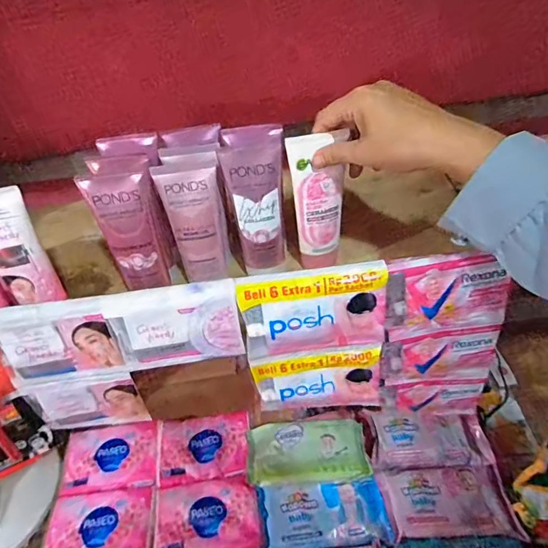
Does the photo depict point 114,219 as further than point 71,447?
No

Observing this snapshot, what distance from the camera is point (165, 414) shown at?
87.3 centimetres

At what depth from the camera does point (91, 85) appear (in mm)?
619

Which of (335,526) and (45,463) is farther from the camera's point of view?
(45,463)

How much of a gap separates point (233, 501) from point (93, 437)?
28.1 cm

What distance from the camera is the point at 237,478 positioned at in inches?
27.29

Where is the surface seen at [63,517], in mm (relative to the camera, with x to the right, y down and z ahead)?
(-327, 376, 665)

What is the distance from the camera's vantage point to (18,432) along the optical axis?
451mm

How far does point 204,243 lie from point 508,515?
565 millimetres

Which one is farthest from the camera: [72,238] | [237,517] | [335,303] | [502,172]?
[237,517]

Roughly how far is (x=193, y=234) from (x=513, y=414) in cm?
68.4

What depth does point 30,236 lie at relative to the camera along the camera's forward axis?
39.5 centimetres

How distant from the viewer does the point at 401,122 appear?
32.5 cm

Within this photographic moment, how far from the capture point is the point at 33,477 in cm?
91.8

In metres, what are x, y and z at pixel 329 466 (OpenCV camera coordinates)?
(0.081, 0.282, 0.634)

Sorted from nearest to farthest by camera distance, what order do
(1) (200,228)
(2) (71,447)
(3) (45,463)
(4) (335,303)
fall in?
(4) (335,303) < (1) (200,228) < (2) (71,447) < (3) (45,463)

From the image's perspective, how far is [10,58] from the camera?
0.565m

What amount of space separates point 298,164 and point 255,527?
54.0 cm

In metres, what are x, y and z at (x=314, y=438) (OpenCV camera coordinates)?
(0.064, 0.257, 0.676)

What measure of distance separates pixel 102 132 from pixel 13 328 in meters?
0.390

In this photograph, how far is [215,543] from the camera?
24.82 inches

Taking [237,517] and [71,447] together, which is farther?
[71,447]

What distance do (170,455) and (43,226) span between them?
420 millimetres
